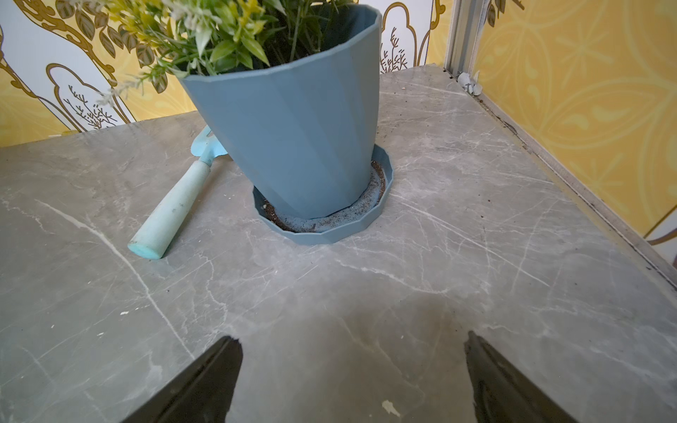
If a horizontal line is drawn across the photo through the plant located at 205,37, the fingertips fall below it.
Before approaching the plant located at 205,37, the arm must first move 0.065 metres left and 0.106 metres up.
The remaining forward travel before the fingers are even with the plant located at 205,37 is 0.068 metres.
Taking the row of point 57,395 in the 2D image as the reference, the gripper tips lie above it.
